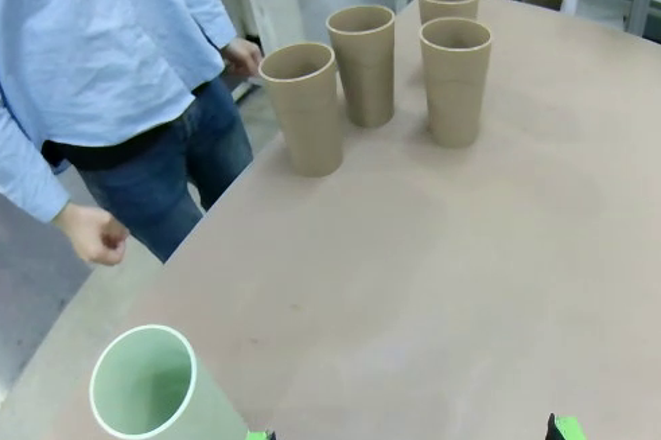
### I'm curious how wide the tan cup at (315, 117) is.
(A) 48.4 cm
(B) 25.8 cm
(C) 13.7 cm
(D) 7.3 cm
D

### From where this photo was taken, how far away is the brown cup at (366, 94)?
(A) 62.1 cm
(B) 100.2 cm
A

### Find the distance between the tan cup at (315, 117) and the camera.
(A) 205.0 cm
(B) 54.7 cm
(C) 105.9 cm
B

